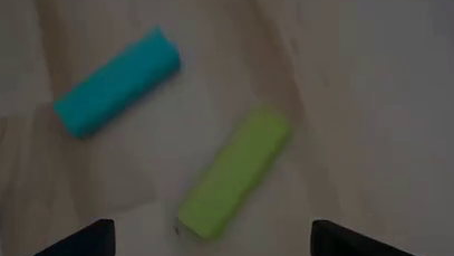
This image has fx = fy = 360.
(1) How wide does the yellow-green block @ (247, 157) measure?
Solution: 2.5 centimeters
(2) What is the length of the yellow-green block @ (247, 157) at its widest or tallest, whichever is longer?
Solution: 7.7 centimeters
